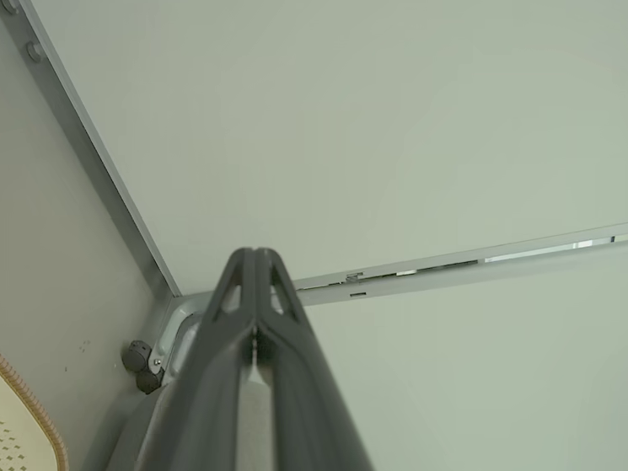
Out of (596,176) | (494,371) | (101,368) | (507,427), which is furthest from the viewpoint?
(507,427)

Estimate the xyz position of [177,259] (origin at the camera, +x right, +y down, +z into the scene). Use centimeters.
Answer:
(-29.9, 5.2, 87.8)

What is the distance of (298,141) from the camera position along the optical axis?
2.431ft

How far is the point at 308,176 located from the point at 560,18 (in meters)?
0.438

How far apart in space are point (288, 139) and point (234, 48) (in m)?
0.176

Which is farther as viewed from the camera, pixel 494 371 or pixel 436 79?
pixel 494 371

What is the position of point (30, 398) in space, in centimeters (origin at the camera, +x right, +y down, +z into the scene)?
(-29.5, 17.3, 38.6)

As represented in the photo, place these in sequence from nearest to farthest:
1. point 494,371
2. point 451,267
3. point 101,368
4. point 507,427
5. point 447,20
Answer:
point 447,20 < point 101,368 < point 451,267 < point 494,371 < point 507,427

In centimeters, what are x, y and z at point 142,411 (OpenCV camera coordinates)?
(-30.4, 31.7, 69.5)

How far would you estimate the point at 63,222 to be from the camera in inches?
27.15

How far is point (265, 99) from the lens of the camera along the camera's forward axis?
0.696m

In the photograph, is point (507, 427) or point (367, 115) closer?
point (367, 115)

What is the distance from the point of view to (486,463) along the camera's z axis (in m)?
1.309

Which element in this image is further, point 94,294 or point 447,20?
point 94,294

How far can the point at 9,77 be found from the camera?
61.6 centimetres

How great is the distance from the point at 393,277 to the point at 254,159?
39.9 cm

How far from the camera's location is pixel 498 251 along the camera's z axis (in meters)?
0.889

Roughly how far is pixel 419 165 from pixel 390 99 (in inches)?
5.34

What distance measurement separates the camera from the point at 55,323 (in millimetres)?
622

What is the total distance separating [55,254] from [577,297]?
1037 mm

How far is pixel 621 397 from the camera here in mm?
1131

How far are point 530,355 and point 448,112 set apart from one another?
25.28 inches

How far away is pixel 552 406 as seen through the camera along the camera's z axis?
1.151 meters
